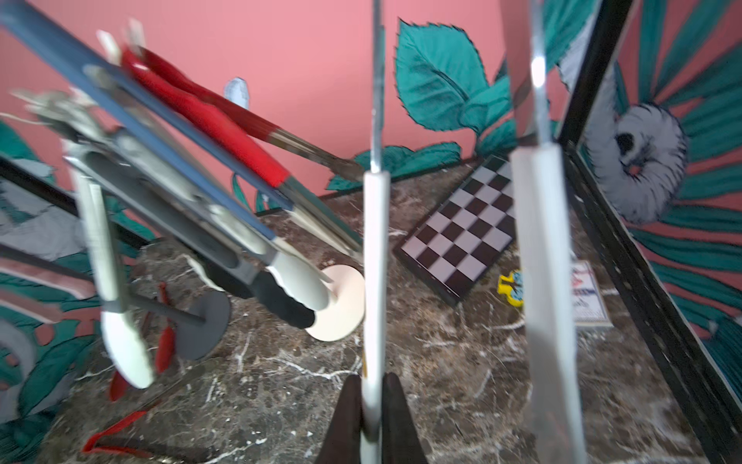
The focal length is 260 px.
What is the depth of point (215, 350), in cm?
52.9
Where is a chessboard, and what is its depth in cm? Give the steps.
Position in the image: (460, 239)
Edge pixels: (443, 201), (500, 254)
Size in pixels = sqrt((500 - 443)^2 + (254 - 201)^2) = 78 px
Real size ≈ 13.7 cm
Distance from the camera = focal length * real size / size in pixels = 260 * 13.7 / 78 = 45.7 cm
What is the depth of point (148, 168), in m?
0.18
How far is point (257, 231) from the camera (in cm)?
23.5
